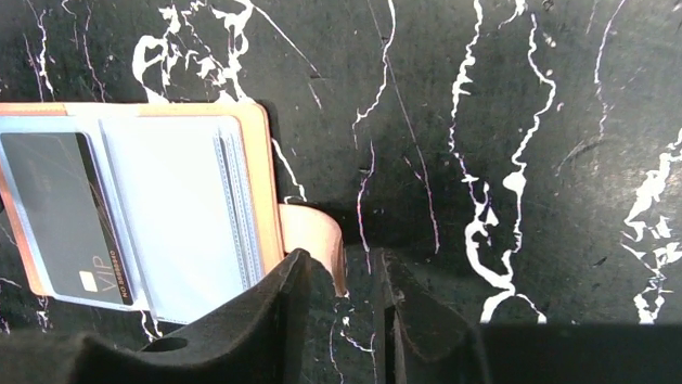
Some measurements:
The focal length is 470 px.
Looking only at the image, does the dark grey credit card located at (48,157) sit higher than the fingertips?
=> Yes.
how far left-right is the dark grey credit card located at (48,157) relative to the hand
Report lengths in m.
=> Roughly 0.133 m left for the dark grey credit card located at (48,157).
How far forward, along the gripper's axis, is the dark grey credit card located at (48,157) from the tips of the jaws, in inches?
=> The dark grey credit card located at (48,157) is 2.7 in ahead.
